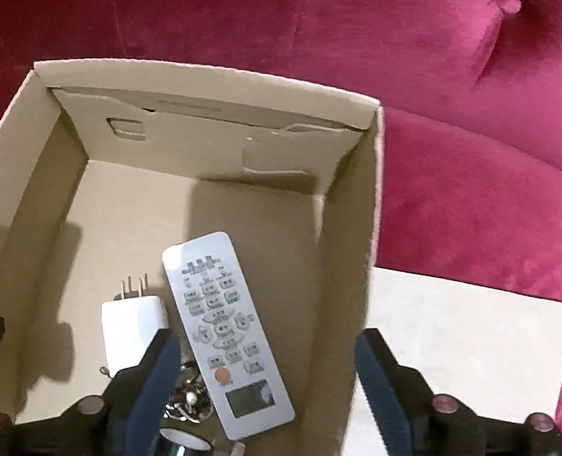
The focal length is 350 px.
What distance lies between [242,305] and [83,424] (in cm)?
15.7

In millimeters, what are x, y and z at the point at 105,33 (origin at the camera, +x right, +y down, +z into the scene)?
(-187, -214, 305)

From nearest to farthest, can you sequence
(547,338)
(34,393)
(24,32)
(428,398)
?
(428,398), (34,393), (547,338), (24,32)

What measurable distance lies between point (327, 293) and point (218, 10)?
264 mm

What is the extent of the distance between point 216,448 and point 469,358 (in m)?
0.202

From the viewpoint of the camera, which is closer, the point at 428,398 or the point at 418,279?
the point at 428,398

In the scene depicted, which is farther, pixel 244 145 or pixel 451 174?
pixel 451 174

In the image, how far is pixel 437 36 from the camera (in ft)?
0.851

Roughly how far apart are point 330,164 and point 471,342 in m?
0.179

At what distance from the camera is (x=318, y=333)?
0.723 feet

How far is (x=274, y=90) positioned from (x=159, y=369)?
143 millimetres

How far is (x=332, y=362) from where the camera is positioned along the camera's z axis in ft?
0.553

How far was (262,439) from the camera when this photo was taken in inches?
8.11

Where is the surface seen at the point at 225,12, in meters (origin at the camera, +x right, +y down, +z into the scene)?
(-0.049, -0.199, 0.278)

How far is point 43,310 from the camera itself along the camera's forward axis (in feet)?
0.722

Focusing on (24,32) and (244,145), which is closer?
(244,145)

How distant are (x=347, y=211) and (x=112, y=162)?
198 millimetres

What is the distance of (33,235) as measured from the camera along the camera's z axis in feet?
0.667

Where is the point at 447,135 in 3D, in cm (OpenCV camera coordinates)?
(17.1, -9.6, 32.5)

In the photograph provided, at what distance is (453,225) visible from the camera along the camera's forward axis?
280 mm

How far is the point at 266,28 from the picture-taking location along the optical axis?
28.9cm

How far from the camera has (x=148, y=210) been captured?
25.8 centimetres

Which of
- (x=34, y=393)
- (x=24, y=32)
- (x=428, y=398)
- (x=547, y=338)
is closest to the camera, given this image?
(x=428, y=398)
